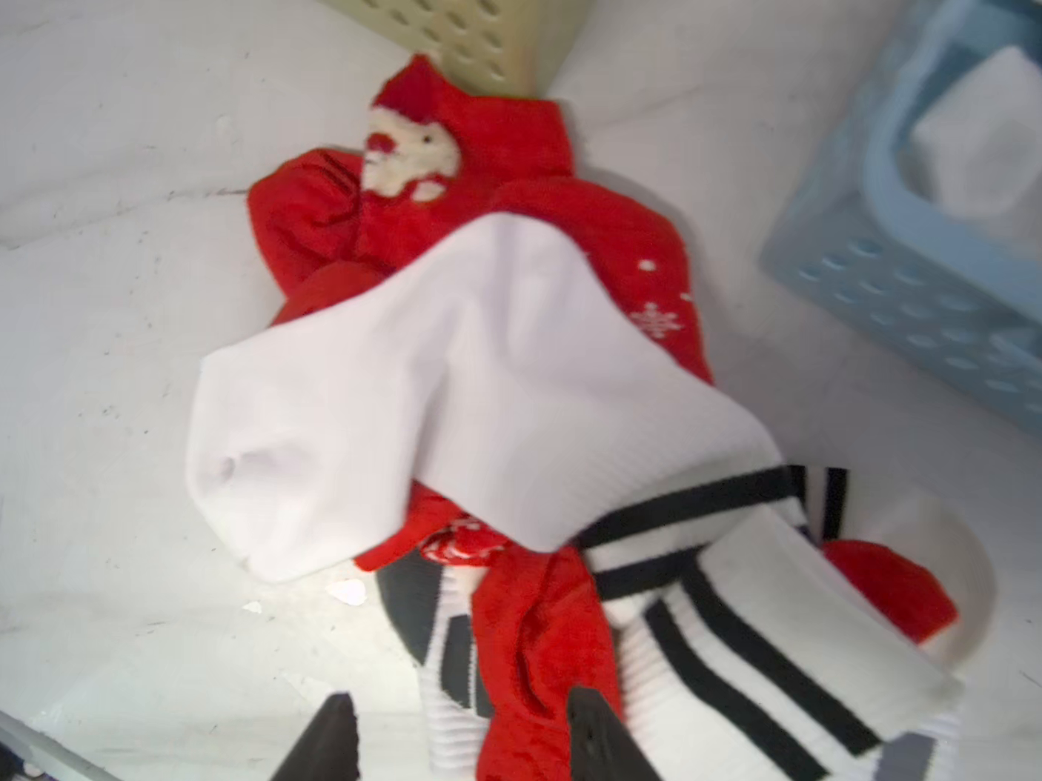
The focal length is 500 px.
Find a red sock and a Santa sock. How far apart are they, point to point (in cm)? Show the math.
Red sock: pixel (526, 639), depth ≈ 17.5 cm
Santa sock: pixel (409, 154), depth ≈ 19.5 cm
Offset in the image plane ≈ 17.4 cm
Depth offset = 19.5 - 17.5 = 2.0 cm
Total distance = √(offset in the image plane² + depth offset²) = √(17.4² + 2.0²) = 17.5 cm
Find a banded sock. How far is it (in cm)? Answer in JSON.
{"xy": [755, 662], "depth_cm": 15.0}
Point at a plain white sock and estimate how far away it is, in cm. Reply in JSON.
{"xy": [448, 386], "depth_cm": 16.2}
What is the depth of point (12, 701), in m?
0.245
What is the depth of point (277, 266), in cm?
19.9
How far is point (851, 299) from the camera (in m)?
0.180
